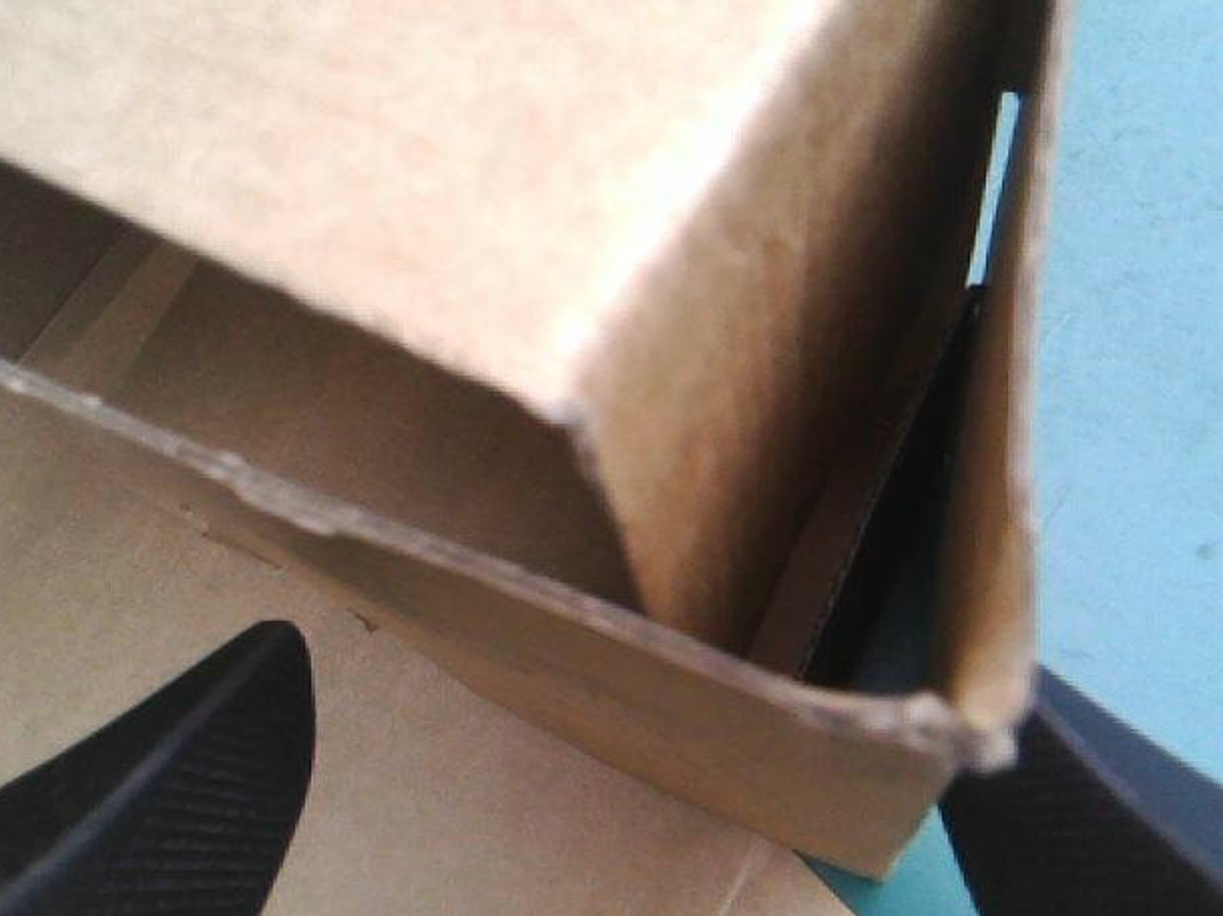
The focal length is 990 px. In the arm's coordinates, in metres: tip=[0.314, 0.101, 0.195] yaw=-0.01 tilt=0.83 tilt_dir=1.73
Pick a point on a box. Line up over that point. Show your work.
Box: pixel (499, 497)
Going straight down, the gripper lands at: (705, 794)
Gap right in the picture ~ -0.055 m
Gap up in the picture ~ 0.077 m
Picture right, in the arm's axes = (cos(yaw), sin(yaw)) = (cos(-0.01), sin(-0.01)) = (1.000, -0.010)
Picture up, in the arm's axes = (-sin(yaw), cos(yaw)) = (0.010, 1.000)
Move = gap right * picture right + gap up * picture up = -0.055 * (1.000, -0.010) + 0.077 * (0.010, 1.000) = (-0.054, 0.078) m
Target = tip + move = (0.314, 0.101) + (-0.054, 0.078) = (0.260, 0.179) m
Length of the move = sqrt((-0.054)**2 + 0.078**2) = 0.095 m
Lined up before moving (within 0.02 m)? 0.095 >= 0.02, so no
